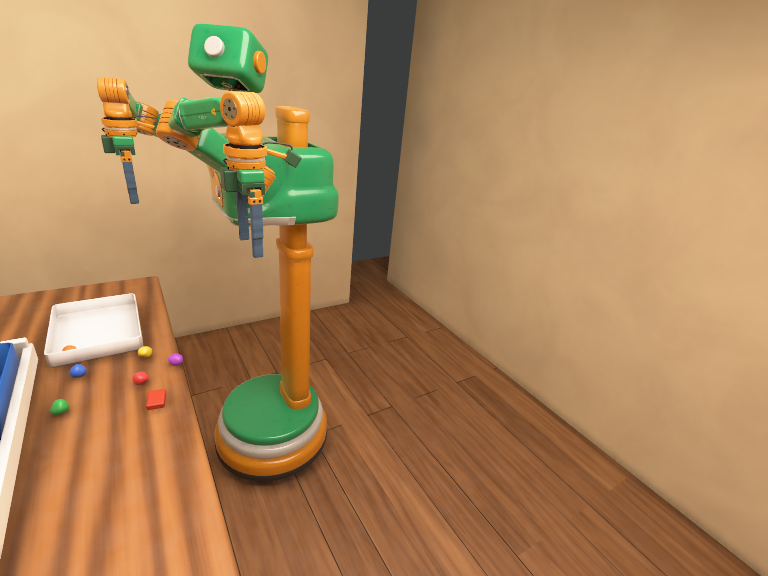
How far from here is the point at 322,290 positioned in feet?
8.388

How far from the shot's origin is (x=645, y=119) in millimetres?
1411

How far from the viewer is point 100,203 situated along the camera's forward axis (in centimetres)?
175.6

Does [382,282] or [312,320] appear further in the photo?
[382,282]

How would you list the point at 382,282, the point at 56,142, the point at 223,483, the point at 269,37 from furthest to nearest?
the point at 382,282 > the point at 269,37 > the point at 56,142 > the point at 223,483

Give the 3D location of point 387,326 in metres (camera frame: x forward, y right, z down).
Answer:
(2.489, 0.021, 0.234)

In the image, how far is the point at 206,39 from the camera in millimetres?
926

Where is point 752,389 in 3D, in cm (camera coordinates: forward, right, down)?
(127.9, 115.0, 31.7)

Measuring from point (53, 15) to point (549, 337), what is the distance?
2.314 m

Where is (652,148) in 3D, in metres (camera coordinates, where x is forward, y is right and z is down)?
(1.407, 0.922, -0.479)

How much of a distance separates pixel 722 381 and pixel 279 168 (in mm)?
1538

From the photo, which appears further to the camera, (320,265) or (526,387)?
(320,265)

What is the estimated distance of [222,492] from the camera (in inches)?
56.04

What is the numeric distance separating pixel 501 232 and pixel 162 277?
1692mm

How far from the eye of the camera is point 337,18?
1.929 meters

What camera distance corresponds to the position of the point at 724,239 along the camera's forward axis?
1.278 m

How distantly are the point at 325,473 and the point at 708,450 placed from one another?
1.348 m

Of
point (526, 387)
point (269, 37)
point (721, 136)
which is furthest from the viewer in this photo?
point (526, 387)

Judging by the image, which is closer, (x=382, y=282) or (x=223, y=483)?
(x=223, y=483)

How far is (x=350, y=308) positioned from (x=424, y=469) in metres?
1.255

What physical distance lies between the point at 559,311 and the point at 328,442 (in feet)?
3.766

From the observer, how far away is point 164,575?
51.9 centimetres

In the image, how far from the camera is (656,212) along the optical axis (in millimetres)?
1429
